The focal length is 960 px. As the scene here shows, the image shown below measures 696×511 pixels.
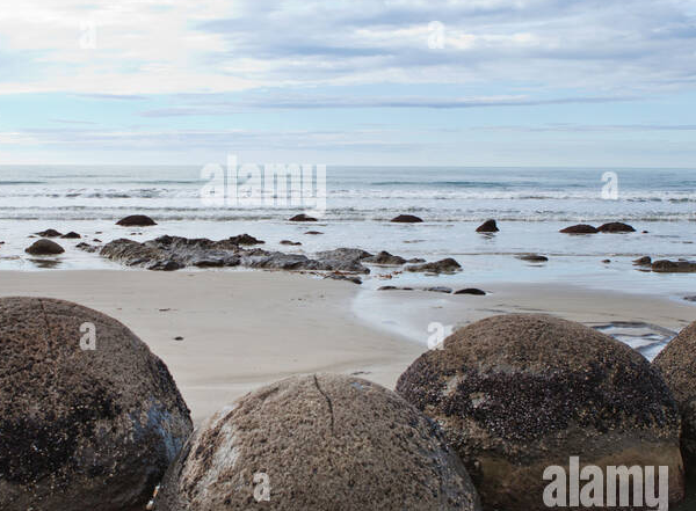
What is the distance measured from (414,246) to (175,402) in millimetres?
19691

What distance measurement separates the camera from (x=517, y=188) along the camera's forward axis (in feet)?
200

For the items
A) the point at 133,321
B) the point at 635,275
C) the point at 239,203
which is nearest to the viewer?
the point at 133,321

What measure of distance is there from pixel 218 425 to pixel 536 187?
59.4m

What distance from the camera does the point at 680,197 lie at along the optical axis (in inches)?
2028

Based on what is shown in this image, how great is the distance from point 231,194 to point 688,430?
1829 inches

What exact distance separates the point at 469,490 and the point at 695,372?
2370mm

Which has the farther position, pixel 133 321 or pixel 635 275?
pixel 635 275

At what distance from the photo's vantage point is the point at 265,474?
173 inches

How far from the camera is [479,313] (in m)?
13.4

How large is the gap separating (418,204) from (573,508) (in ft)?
130

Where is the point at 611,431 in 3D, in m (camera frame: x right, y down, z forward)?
(1.48, 1.00, 5.60)

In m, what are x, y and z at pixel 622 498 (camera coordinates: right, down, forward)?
(1.55, 1.38, 5.62)

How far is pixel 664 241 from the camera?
27187 millimetres

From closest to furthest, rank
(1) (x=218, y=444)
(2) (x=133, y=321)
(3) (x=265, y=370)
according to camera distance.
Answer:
(1) (x=218, y=444) < (3) (x=265, y=370) < (2) (x=133, y=321)

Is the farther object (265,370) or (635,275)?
(635,275)

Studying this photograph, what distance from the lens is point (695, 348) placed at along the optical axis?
659 cm

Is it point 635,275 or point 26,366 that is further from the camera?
point 635,275

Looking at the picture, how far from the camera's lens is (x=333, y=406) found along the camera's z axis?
15.2 feet

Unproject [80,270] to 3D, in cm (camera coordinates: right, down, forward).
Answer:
(-519, 30, 1821)

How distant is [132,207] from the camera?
1594 inches

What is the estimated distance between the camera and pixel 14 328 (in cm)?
515

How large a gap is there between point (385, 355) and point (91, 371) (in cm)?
548
